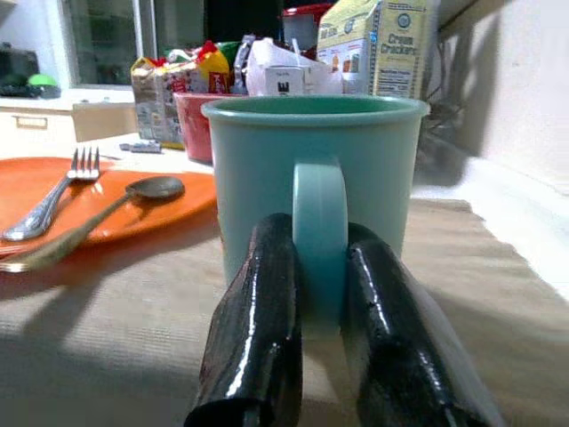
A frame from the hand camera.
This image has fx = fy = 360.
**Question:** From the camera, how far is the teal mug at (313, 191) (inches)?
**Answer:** Roughly 3.3 inches

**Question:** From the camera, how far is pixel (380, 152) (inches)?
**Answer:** Roughly 4.4 inches

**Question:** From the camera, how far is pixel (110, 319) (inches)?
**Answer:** Roughly 5.5 inches

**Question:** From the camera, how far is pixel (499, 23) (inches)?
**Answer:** Roughly 13.5 inches

